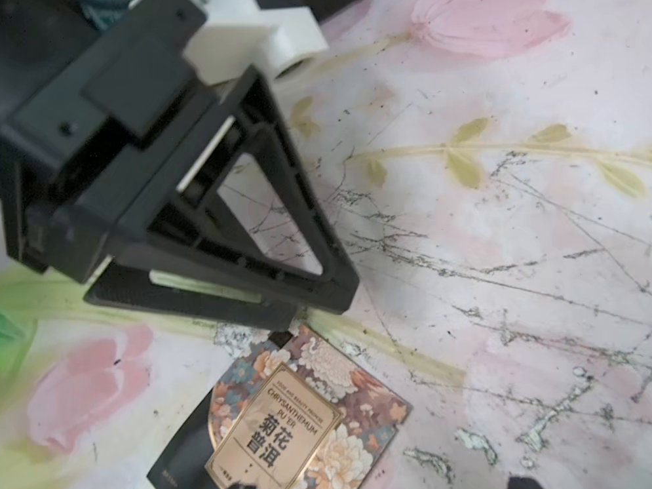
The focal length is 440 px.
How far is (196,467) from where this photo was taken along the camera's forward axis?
0.630ft

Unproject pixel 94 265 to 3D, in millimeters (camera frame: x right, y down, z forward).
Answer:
(-65, 6, 135)

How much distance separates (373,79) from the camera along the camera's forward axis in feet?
0.967

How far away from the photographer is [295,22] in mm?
195

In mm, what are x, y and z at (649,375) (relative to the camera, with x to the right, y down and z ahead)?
(129, 48, 159)

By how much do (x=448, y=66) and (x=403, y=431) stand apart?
0.214 m

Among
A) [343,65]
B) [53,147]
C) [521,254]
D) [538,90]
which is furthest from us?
[343,65]

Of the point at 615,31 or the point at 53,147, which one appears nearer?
the point at 53,147

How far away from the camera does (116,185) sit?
0.111 m

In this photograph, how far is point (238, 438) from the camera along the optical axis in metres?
0.191

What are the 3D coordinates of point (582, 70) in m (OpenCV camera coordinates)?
(0.155, -0.098, 0.250)

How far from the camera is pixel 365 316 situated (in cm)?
20.9

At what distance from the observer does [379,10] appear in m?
0.333

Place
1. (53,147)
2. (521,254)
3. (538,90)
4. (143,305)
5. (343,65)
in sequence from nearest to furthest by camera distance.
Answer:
1. (53,147)
2. (143,305)
3. (521,254)
4. (538,90)
5. (343,65)

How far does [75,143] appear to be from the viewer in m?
0.105

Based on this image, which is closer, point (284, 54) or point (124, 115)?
point (124, 115)

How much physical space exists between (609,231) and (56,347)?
286 millimetres

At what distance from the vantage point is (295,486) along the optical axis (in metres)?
0.175

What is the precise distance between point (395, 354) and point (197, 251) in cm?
10.7

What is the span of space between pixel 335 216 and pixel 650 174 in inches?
6.38

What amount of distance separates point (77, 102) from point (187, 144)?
0.082 feet

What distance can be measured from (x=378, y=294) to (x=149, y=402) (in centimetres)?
11.7

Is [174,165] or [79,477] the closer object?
[174,165]
